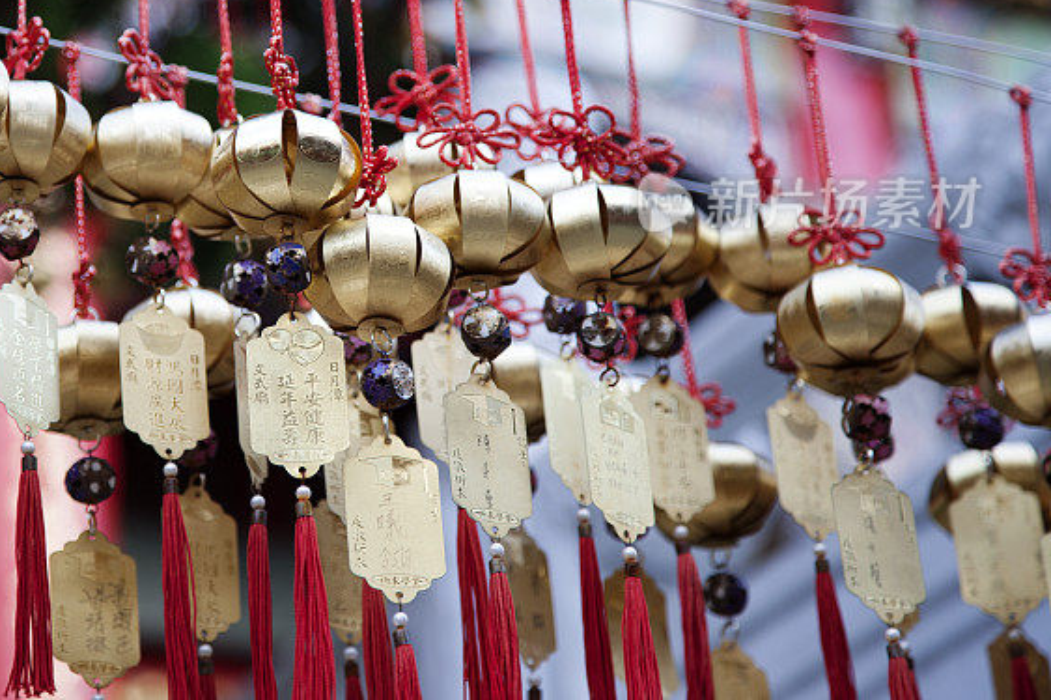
> Would you say the gold-colored tag seen at [394, 518] lies more than 460 millimetres from where the camera is?
Yes
> Would you say the spot at pixel [641, 256] lies more than 430 millimetres from where the camera is?
Yes
> Would you say the spot at pixel [129, 379] lies more than 500 millimetres from where the camera is?
Yes
> Would you say the spot at pixel [389, 542] lies more than 500 millimetres from where the camera is?
Yes
> Would you say the spot at pixel [1036, 353] lies more than 400 millimetres from where the camera is?
Yes
> If you stretched a string from the gold-colored tag seen at [394, 518] straight to the spot at pixel [641, 256], how long would it be?
Roughly 108 millimetres
